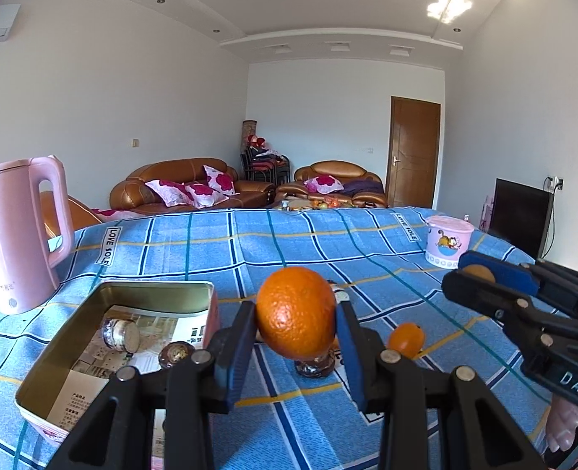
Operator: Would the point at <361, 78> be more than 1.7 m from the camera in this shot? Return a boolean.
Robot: true
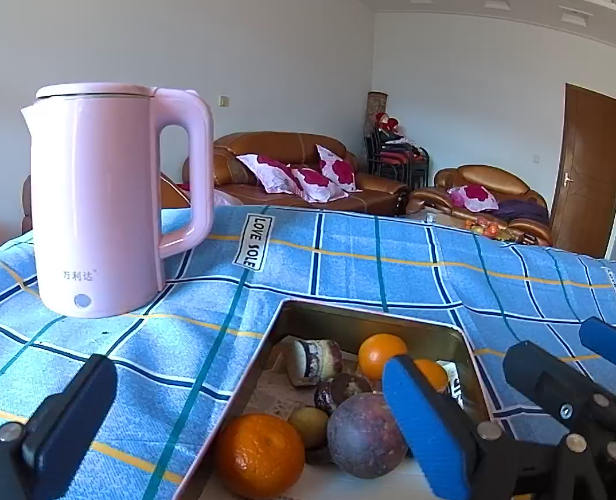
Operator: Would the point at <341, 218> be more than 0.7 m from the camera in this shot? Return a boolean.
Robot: false
